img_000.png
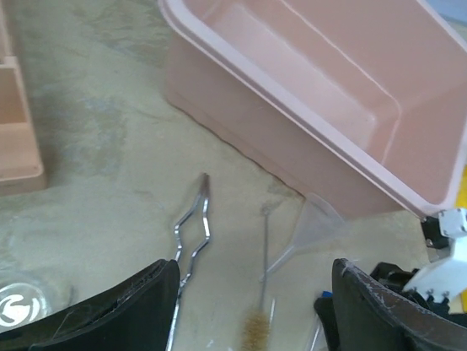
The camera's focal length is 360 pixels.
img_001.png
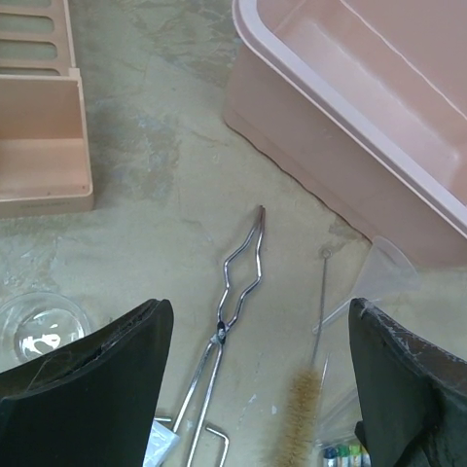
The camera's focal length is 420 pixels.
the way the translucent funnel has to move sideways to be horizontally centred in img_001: left.
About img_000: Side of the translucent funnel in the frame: right.
